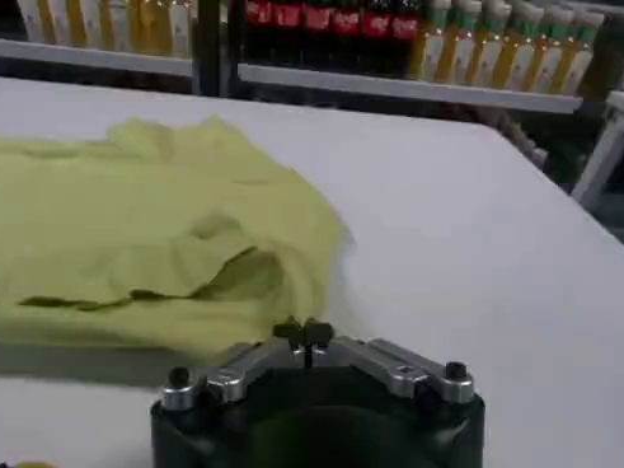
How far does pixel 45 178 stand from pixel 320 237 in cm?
23.7

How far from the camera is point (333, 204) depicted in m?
0.399

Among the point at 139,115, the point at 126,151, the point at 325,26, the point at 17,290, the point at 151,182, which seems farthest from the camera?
the point at 325,26

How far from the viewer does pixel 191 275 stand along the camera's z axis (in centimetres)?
26.4

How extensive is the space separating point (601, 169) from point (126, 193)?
41.66 inches

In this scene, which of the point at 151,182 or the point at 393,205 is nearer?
the point at 151,182

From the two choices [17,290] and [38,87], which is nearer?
[17,290]

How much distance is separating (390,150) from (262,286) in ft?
1.043

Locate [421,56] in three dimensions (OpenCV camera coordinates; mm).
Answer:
(269, -438, 1059)

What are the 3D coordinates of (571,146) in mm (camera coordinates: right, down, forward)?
(697, -234, 1161)

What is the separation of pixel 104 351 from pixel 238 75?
940 millimetres

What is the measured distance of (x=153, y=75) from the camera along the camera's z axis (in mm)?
1197

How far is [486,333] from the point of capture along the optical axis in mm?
279

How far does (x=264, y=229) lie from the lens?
0.320m

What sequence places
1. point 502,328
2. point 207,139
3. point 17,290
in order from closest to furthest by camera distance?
point 17,290, point 502,328, point 207,139

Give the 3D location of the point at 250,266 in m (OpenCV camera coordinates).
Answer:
(-0.041, 0.021, 0.277)

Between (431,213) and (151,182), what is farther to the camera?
(431,213)

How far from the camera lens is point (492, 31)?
1034mm

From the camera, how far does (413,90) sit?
1.073 meters

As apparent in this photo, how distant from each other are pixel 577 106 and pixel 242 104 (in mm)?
939

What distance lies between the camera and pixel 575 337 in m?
0.287

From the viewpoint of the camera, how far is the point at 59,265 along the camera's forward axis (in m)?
0.256

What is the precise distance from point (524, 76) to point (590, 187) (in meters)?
0.318
